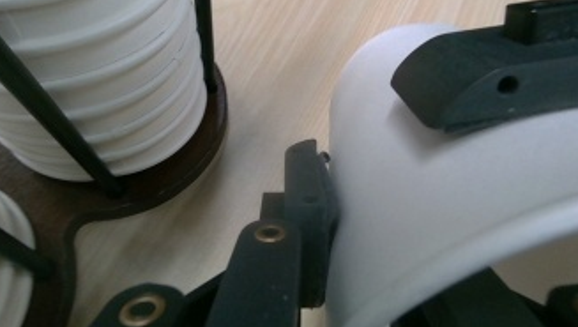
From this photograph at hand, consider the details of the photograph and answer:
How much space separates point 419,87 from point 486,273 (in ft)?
0.109

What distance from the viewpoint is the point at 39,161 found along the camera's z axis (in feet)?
0.455

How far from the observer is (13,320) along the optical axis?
0.129 metres

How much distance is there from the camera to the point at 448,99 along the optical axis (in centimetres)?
6.2

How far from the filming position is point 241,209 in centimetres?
17.2

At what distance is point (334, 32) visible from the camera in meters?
0.227

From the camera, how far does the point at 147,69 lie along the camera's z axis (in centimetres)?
11.9

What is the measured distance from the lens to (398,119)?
79mm

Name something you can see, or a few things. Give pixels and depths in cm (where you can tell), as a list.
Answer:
- black wire holder (182, 175)
- cup (483, 182): 5.9 cm

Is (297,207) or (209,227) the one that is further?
(209,227)

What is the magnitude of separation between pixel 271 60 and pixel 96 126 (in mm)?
113

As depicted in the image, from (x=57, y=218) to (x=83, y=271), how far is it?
0.023 metres

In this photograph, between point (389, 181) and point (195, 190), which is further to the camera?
point (195, 190)

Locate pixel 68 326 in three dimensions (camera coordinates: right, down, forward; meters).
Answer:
(-0.082, 0.060, 0.144)

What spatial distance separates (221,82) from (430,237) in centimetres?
14.7

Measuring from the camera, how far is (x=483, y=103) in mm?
61

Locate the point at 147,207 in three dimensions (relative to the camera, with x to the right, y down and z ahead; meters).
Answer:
(-0.060, 0.019, 0.164)

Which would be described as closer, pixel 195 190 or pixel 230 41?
pixel 195 190
